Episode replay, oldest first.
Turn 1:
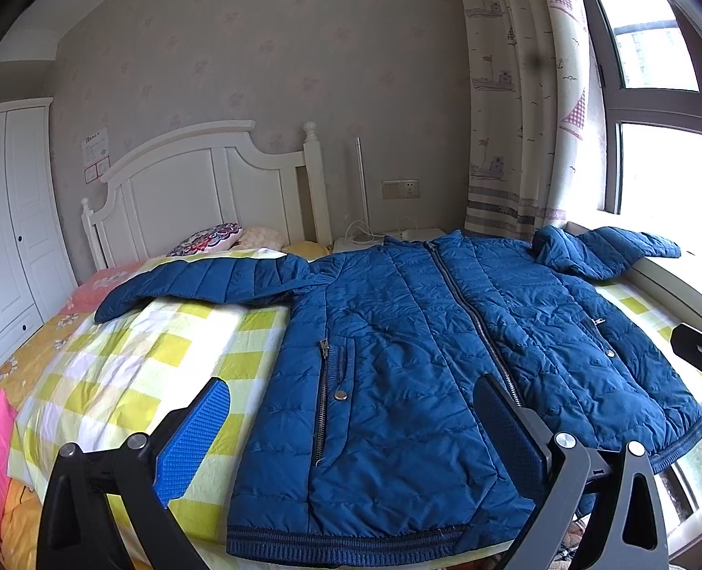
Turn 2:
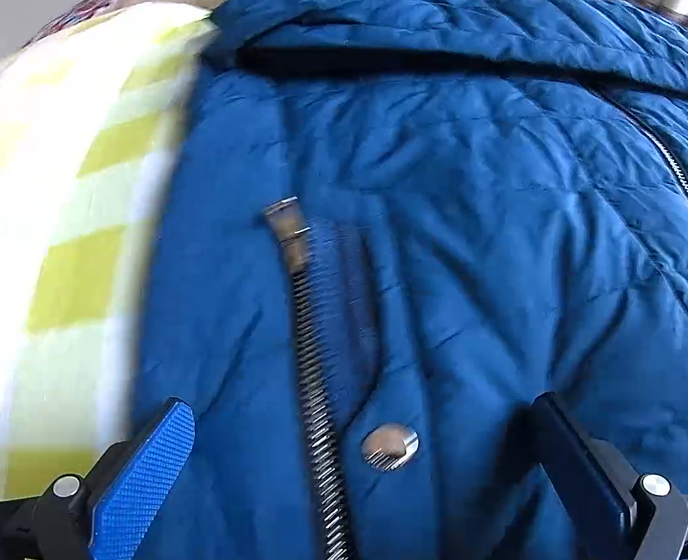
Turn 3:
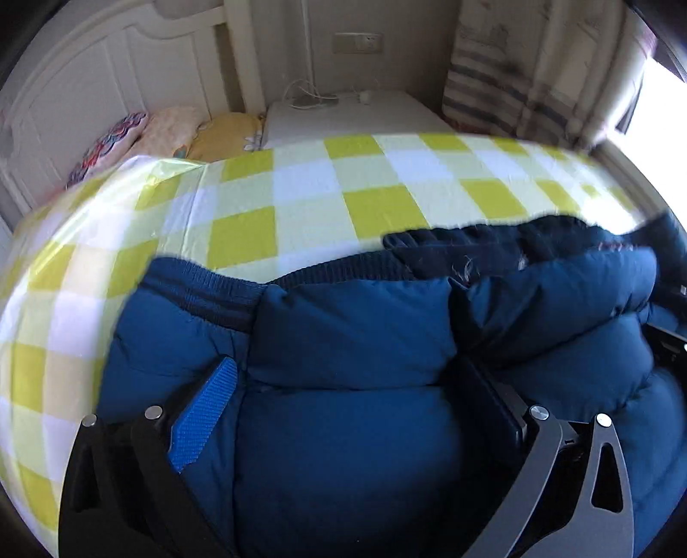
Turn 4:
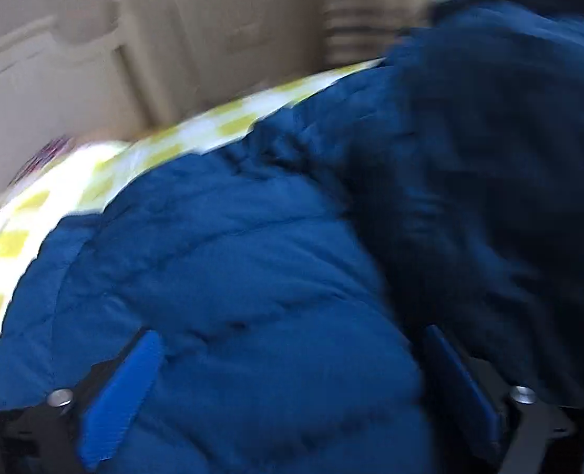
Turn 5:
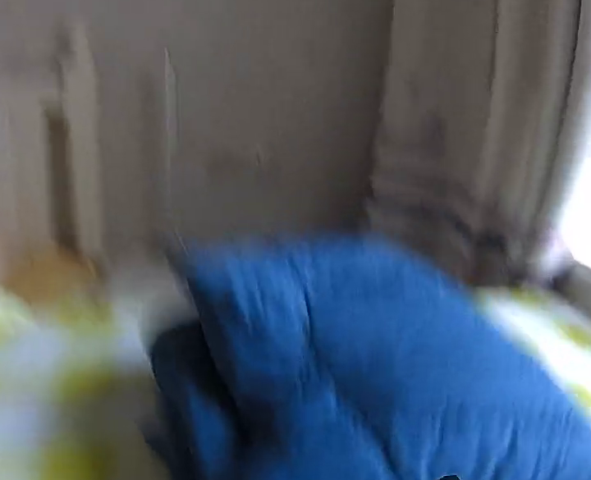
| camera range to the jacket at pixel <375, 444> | 212 mm |
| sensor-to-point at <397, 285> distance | 378 mm |
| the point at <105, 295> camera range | 899 mm |
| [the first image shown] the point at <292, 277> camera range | 514 mm |
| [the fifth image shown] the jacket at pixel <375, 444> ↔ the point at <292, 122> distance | 1092 mm |
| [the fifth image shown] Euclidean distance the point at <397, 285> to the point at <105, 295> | 680 mm |
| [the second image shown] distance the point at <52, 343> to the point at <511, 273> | 190 mm |
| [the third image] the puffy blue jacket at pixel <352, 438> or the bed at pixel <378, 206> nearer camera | The puffy blue jacket |
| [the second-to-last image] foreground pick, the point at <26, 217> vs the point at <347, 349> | The point at <347, 349> |
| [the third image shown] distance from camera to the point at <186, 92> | 587 mm |
